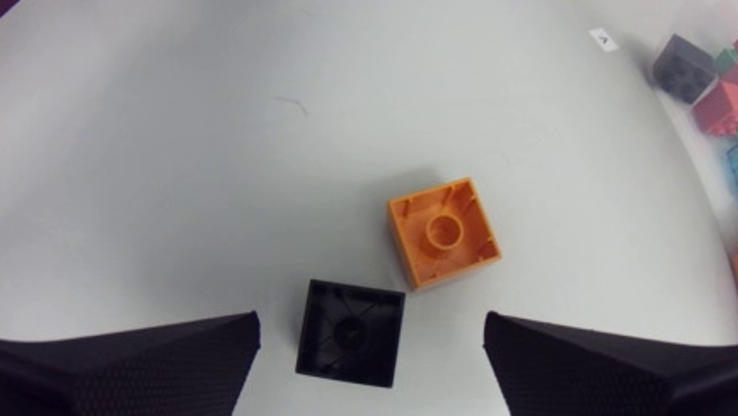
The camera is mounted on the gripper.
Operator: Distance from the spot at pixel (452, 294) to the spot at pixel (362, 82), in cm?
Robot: The straight-line distance between the spot at pixel (362, 82) and the spot at pixel (452, 294) is 10.5 cm.
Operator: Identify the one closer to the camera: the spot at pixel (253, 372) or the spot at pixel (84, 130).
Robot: Out of the spot at pixel (253, 372) and the spot at pixel (84, 130), closest to the camera is the spot at pixel (253, 372).
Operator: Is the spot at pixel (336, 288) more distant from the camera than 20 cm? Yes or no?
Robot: no
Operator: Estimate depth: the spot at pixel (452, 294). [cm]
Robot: In this image, the depth of the spot at pixel (452, 294) is roughly 14.4 cm.
